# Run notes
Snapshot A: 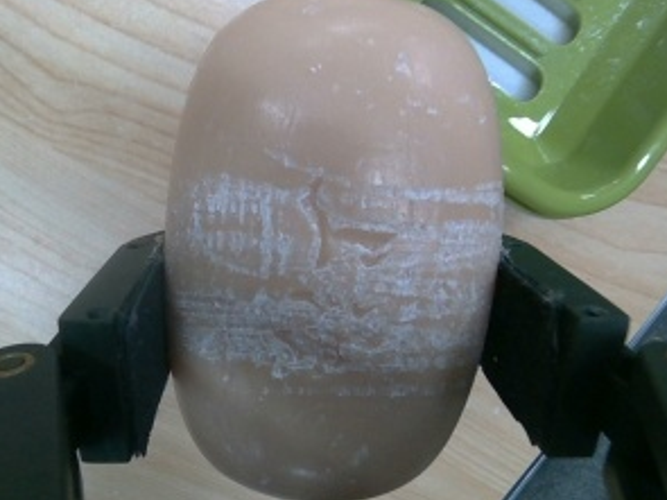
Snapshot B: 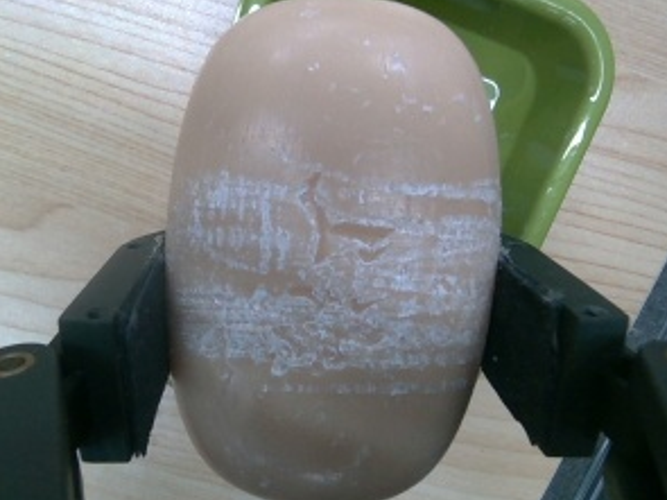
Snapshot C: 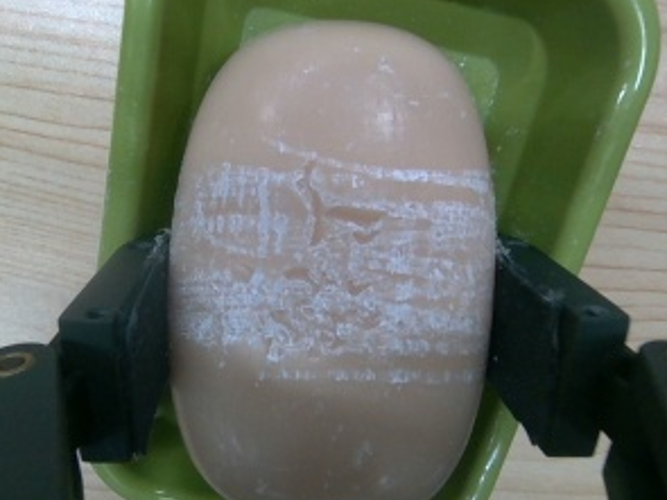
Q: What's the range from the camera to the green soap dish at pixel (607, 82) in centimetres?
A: 8.9 centimetres
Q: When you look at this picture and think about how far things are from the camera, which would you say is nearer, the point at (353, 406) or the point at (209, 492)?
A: The point at (353, 406)
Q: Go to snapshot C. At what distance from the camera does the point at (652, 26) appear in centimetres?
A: 8.4 centimetres
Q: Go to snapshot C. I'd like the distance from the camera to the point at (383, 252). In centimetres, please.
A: 7.3 centimetres
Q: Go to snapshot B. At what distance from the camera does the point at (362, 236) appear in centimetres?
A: 7.2 centimetres
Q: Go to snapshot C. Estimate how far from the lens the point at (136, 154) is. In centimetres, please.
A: 8.3 centimetres
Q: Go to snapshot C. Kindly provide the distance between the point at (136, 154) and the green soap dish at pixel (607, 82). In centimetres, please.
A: 8.3 centimetres
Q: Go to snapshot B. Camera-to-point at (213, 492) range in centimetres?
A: 18.0 centimetres
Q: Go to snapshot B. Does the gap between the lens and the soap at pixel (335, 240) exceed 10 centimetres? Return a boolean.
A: False
